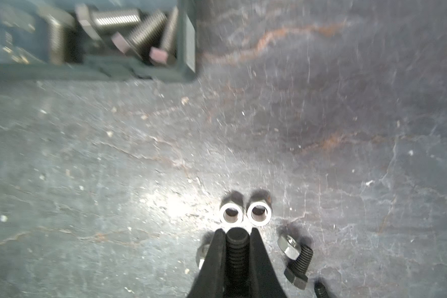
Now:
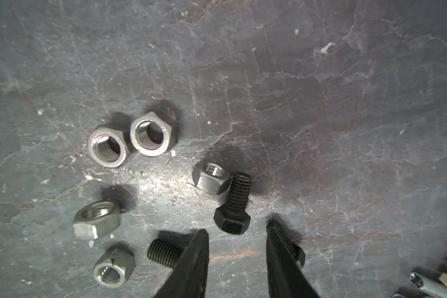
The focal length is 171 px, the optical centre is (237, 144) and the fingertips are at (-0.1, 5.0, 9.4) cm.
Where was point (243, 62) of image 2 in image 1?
[319, 180]
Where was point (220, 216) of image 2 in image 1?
[291, 273]
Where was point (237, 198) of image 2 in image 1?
[303, 264]
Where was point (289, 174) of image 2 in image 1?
[335, 252]
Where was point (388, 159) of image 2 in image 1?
[402, 256]
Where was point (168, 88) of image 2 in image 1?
[271, 184]
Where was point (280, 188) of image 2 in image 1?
[327, 260]
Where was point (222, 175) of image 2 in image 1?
[296, 246]
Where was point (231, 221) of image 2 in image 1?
[300, 280]
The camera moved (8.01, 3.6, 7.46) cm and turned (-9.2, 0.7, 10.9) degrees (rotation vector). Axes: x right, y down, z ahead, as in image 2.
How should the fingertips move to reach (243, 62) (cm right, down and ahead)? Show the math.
In image 1: (319, 180)
Lens distortion: small
Without the rotation = (319, 180) rotated by (9.2, -0.7, -10.9) degrees = (318, 137)
Disparity in x = 318 - 243 = 75 px
Pixels from centre = 318 - 237 = 81 px
Depth = (focal length * move right - pixels from centre * move ahead) / disparity = (171 * 8.01 - 81 * 7.46) / 75 = (1369.71 - 604.26) / 75 = 765.45 / 75 = 10.2 cm
Right of the camera: about 0.4 cm
Down from the camera: about -4.6 cm
From the fingertips = (right, down, depth) - fingertips = (0.4, -4.6, 10.2) - (-0.1, 5.0, 9.4) = (0.5, -9.6, 0.8) cm
Between the fingers? no
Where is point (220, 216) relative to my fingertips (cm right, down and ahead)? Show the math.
In image 1: (291, 273)
Lens distortion: small
Without the rotation = (291, 273) rotated by (9.2, -0.7, -10.9) degrees = (303, 223)
Disparity in x = 303 - 220 = 83 px
Pixels from centre = 303 - 237 = 66 px
Depth = (focal length * move right - pixels from centre * move ahead) / disparity = (171 * 8.01 - 66 * 7.46) / 83 = (1369.71 - 492.36) / 83 = 877.35 / 83 = 10.6 cm
Right of the camera: about -1.0 cm
Down from the camera: about 4.2 cm
From the fingertips = (right, down, depth) - fingertips = (-1.0, 4.2, 10.6) - (-0.1, 5.0, 9.4) = (-0.9, -0.8, 1.2) cm
Between the fingers? maybe
